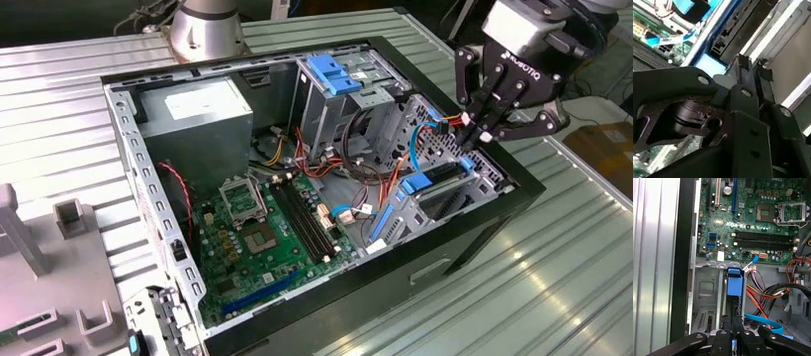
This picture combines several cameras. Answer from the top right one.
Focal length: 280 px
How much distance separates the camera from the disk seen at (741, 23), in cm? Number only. 20.1
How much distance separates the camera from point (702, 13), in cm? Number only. 15.3
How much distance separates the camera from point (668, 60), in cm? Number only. 36.3
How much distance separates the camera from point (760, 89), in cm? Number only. 14.1
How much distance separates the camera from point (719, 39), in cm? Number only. 20.7
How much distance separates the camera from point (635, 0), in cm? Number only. 34.0
